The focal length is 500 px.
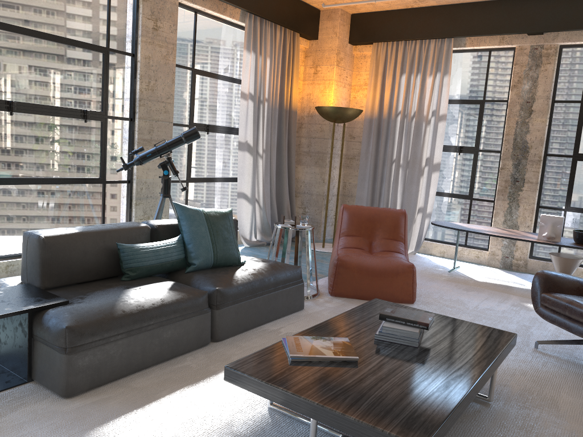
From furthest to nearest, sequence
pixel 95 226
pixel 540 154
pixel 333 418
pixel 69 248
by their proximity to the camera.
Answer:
pixel 540 154
pixel 95 226
pixel 69 248
pixel 333 418

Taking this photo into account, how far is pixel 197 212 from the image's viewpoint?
359 centimetres

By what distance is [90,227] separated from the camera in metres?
3.15

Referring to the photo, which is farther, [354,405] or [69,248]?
[69,248]

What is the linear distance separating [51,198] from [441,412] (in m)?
3.84

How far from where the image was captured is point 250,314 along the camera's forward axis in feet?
11.4

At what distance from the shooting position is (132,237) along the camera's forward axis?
3307mm

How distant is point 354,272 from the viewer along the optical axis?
14.5ft

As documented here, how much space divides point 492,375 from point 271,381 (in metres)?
1.30

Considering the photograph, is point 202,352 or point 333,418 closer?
point 333,418

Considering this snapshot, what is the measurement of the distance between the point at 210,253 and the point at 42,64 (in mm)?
2306

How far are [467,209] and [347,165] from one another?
1.85m

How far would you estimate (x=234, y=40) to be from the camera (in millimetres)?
6090

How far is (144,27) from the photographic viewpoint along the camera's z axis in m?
4.94

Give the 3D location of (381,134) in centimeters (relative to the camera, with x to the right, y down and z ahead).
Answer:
(125, -117, 704)

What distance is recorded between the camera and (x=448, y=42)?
6.38 metres

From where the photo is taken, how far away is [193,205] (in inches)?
233

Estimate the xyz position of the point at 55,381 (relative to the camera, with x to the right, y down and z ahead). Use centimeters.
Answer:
(-113, 78, 242)

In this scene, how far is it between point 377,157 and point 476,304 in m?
3.01

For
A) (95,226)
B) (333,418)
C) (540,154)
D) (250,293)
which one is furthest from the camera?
(540,154)

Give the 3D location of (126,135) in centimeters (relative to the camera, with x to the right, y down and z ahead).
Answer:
(-164, -83, 504)

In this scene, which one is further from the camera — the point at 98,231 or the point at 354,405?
the point at 98,231

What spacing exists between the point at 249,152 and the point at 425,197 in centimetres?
239
